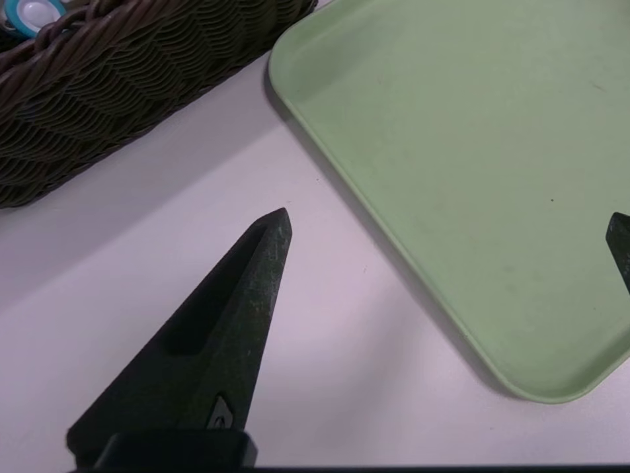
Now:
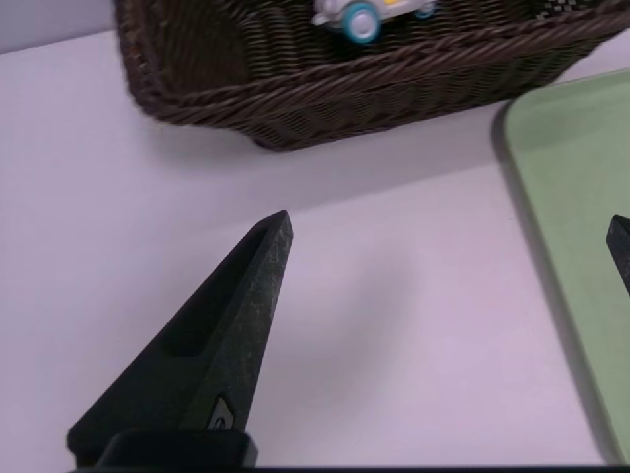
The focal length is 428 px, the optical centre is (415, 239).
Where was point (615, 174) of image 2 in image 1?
[408, 89]
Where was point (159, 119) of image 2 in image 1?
out of view
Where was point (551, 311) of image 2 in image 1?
[388, 259]
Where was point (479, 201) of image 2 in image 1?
[277, 172]
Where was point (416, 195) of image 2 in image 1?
[206, 192]
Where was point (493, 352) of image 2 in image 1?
[344, 326]
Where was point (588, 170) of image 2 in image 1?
[379, 95]
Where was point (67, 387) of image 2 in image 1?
out of view
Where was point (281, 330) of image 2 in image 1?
hidden
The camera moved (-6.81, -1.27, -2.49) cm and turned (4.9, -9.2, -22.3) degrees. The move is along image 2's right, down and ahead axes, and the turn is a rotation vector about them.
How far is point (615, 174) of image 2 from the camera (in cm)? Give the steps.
Same point in image 1: (408, 89)
Lens distortion: small
With the camera's turn undone = (408, 89) rotated by (-4.9, 9.2, 22.3) degrees = (525, 147)
Shift in x = 525 − 615 = -90 px
Pixels from centre = 525 − 415 = 110 px
Depth = (focal length × move right − pixels from centre × move ahead) ÷ shift = (428 × (-6.81) − 110 × (-2.49)) ÷ (-90) = (-2914.68 − (-273.9)) ÷ (-90) = -2640.78 ÷ (-90) = 29.3 cm
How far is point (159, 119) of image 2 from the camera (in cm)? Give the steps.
Same point in image 1: out of view, so can't triangulate
Estimated depth ≈ 20.9 cm
